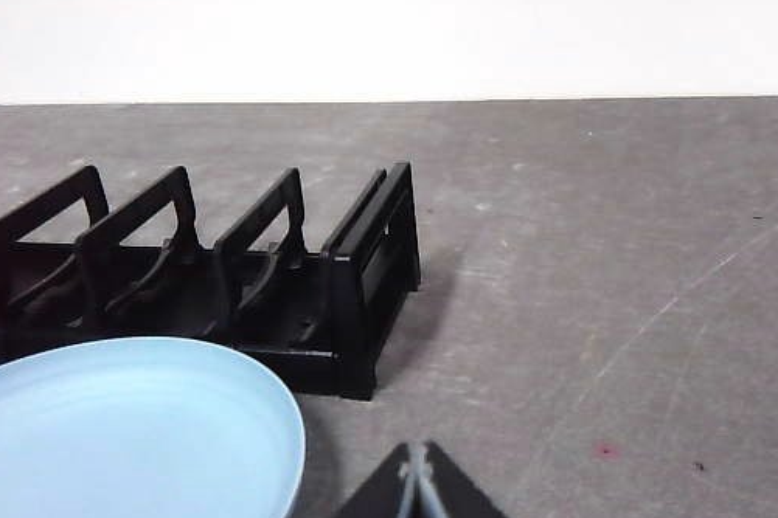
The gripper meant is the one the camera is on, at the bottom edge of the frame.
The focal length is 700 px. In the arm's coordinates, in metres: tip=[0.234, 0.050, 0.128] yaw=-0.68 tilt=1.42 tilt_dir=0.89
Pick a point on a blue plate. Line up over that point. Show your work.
Blue plate: at (81, 498)
Spot straight below the gripper: below the image
Gap right in the image ~ -0.148 m
Gap up in the image ~ 0.134 m
Image right, in the arm's axes = (cos(yaw), sin(yaw)) = (cos(-0.68), sin(-0.68)) = (0.778, -0.629)
Image up, in the arm's axes = (-sin(yaw), cos(yaw)) = (0.629, 0.778)
Move = gap right * image right + gap up * image up = -0.148 * (0.778, -0.629) + 0.134 * (0.629, 0.778) = (-0.031, 0.197) m
Target = tip + move = (0.234, 0.050) + (-0.031, 0.197) = (0.203, 0.247) m
Length of the move = sqrt((-0.031)**2 + 0.197**2) = 0.199 m
Lined up before moving (within 0.02 m)? 0.199 >= 0.02, so no
